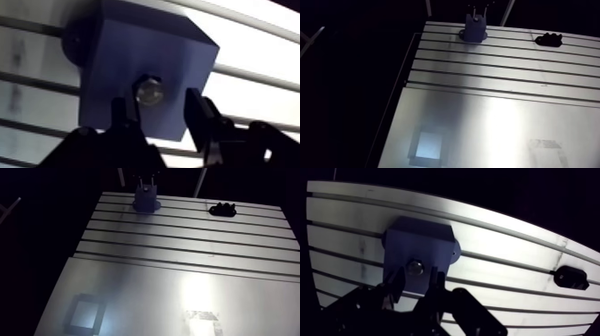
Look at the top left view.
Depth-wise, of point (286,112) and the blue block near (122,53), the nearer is the blue block near (122,53).
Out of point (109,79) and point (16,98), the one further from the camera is point (16,98).
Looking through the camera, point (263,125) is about 138 millimetres away.
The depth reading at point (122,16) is 180 millimetres.
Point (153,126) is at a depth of 202 millimetres.
